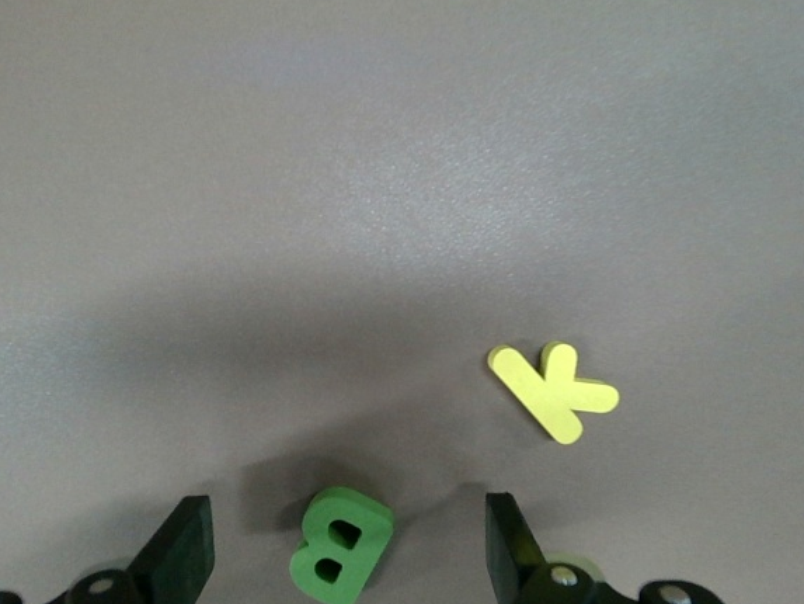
[request] Please work out how wide the small green letter at pixel (348, 528) is.
[reply] About 23 millimeters.
